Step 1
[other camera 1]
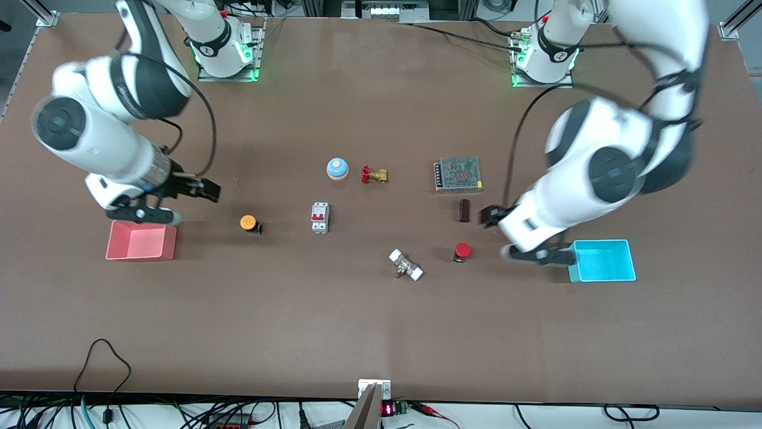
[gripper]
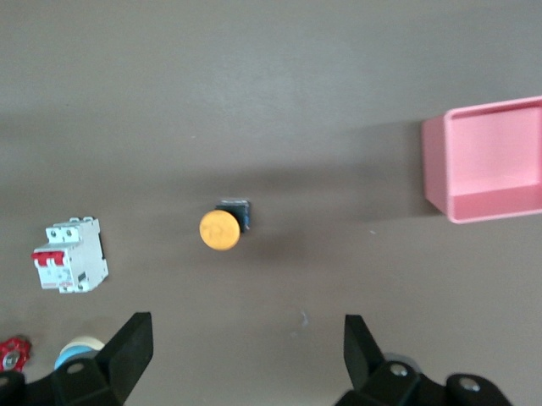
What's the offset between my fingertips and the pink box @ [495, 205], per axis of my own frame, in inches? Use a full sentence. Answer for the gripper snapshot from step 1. The arm brings its fingertips to the pink box @ [495, 205] by translating the gripper 9.6 inches to the right, 1.5 inches up and 7.0 inches forward.
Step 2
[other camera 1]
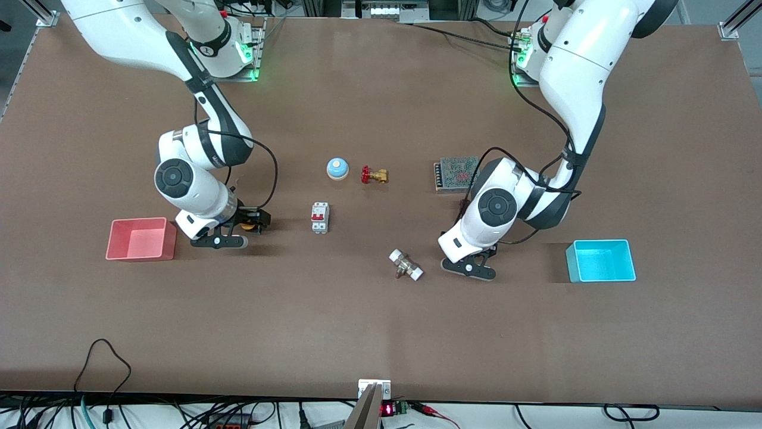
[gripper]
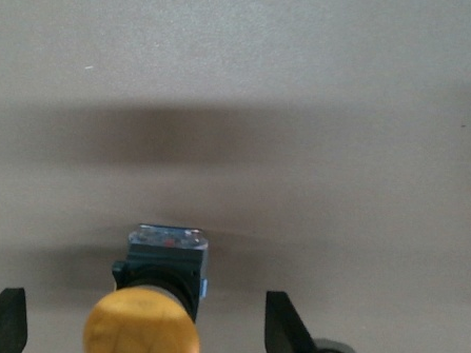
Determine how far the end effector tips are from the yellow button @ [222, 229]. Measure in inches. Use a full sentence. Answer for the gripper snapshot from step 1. The straight-line distance between the gripper tips and the yellow button @ [222, 229] is 6.2 inches.
